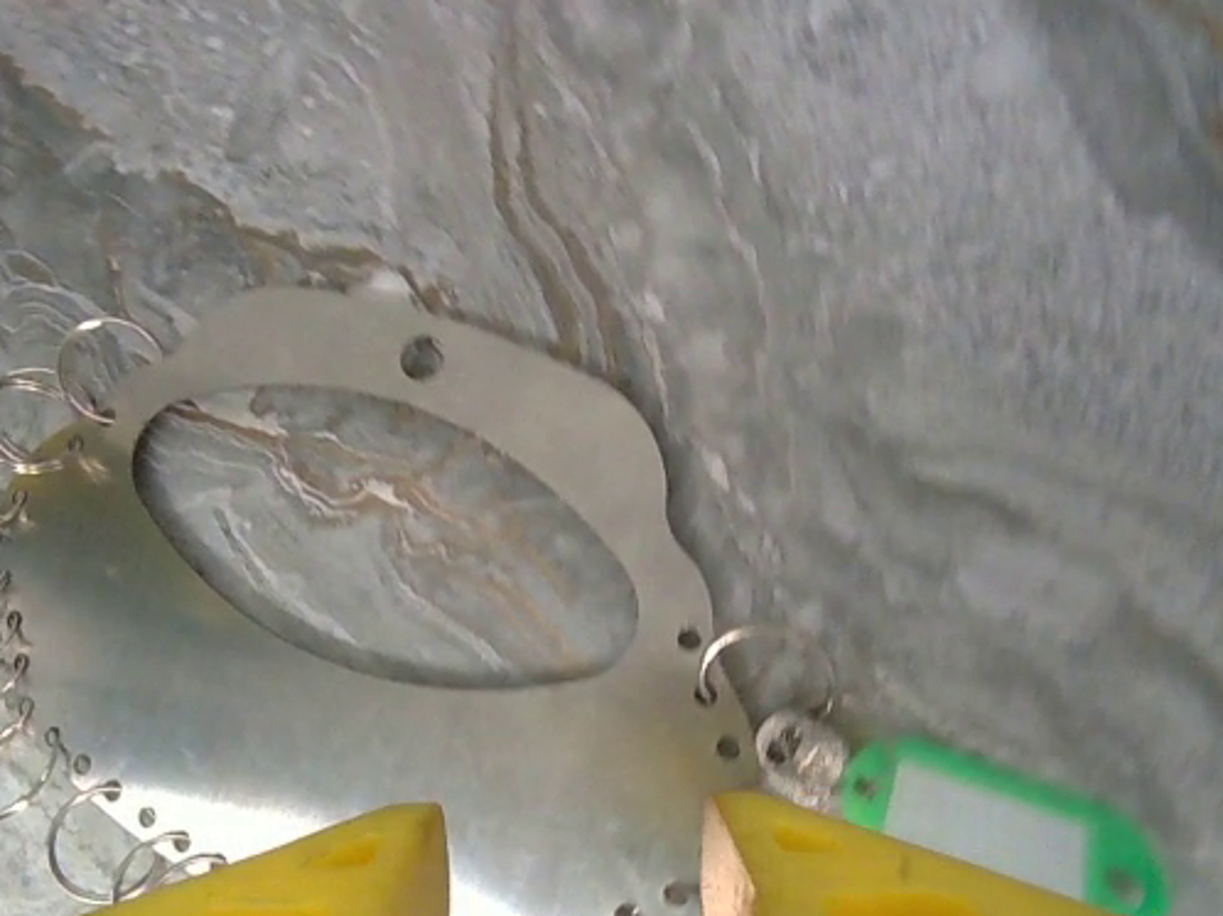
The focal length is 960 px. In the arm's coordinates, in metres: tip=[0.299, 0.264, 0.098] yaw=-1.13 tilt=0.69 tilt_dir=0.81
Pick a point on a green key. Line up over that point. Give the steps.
Green key: at (1013, 843)
Going straight down, the gripper lands at: (705, 766)
Offset right in the image ≈ 0.049 m
Offset up in the image ≈ -0.012 m
Image right, in the arm's axes = (cos(yaw), sin(yaw)) = (cos(-1.13), sin(-1.13)) = (0.427, -0.904)
Image up, in the arm's axes = (-sin(yaw), cos(yaw)) = (0.904, 0.427)
Move = offset right × image right + offset up × image up = 0.049 × (0.427, -0.904) + (-0.012) × (0.904, 0.427) = (0.010, -0.049) m
Goal = tip + move = (0.299, 0.264) + (0.010, -0.049) = (0.309, 0.215) m
Distance to move = √(0.010² + (-0.049)²) = 0.050 m
Lined up before the move (within 0.02 m)? 0.050 ≥ 0.02, so no
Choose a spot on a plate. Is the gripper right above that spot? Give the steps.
Plate: at (563, 764)
Going straight down, the gripper lands at: (705, 766)
Offset right in the image ≈ -0.026 m
Offset up in the image ≈ 0.000 m
Image right, in the arm's axes = (cos(yaw), sin(yaw)) = (cos(-1.13), sin(-1.13)) = (0.427, -0.904)
Image up, in the arm's axes = (-sin(yaw), cos(yaw)) = (0.904, 0.427)
Move = offset right × image right + offset up × image up = -0.026 × (0.427, -0.904) + 0.000 × (0.904, 0.427) = (-0.011, 0.024) m
Goal = tip + move = (0.299, 0.264) + (-0.011, 0.024) = (0.288, 0.288) m
Distance to move = √((-0.011)² + 0.024²) = 0.026 m
Lined up (within 0.02 m)? 0.026 ≥ 0.02, so no
